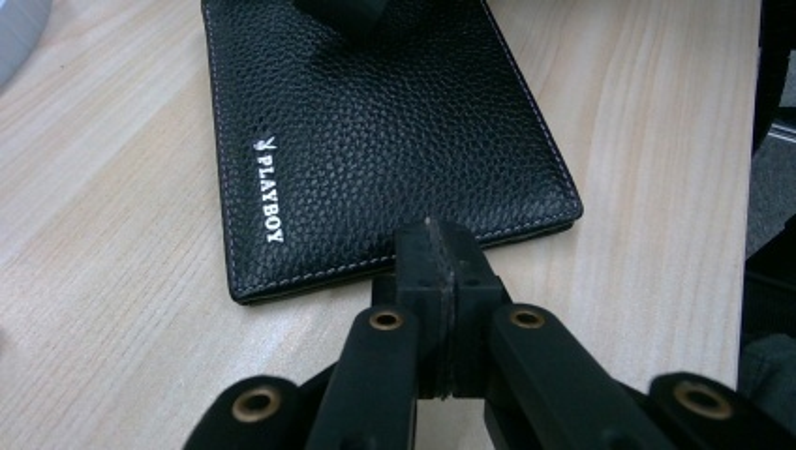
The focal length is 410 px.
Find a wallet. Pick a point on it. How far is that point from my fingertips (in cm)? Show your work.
Where the fingertips would meet: at (432, 252), depth ≈ 11.4 cm
Wallet: at (382, 134), depth ≈ 12.3 cm
Forward = object depth - fingertip depth = 12.3 - 11.4 = 0.9 cm
Right of the fingertips ≈ -1.4 cm
Down from the fingertips ≈ -3.5 cm
Distance = √(forward² + right² + down²) = √(0.9² + (-1.4)² + (-3.5)²) = 3.9 cm
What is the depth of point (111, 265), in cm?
11.5
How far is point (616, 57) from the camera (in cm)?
16.3
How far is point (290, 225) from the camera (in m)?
0.109
